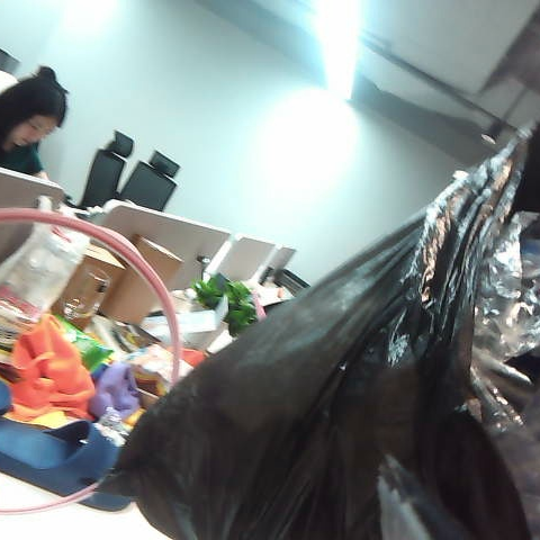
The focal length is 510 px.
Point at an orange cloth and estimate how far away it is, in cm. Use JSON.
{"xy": [56, 383], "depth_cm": 92.9}
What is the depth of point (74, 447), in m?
0.847
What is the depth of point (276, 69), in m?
5.037
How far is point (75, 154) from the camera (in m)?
5.340
